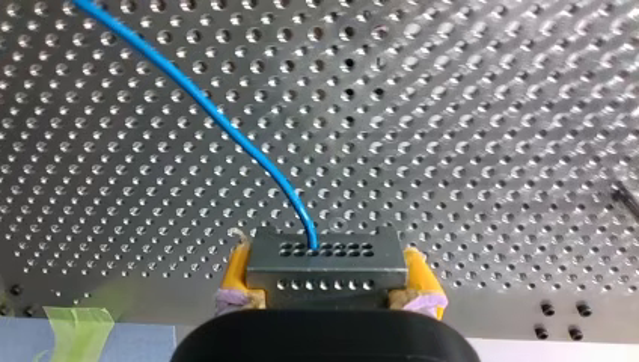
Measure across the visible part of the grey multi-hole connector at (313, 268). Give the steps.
Physical size: about 3.9 cm
Edge pixels: (247, 268), (406, 268)
Size in the image = 406 - 247 = 159 px
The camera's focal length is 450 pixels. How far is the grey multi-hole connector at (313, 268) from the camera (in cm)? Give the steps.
Depth = focal length * physical size / size in the image = 450 * 3.9 / 159 = 11.0 cm
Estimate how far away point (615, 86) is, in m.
0.28
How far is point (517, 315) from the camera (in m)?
0.39
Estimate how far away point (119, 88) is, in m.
0.32
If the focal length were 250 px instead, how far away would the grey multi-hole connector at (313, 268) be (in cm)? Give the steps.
Depth = focal length * physical size / size in the image = 250 * 3.9 / 159 = 6.1 cm
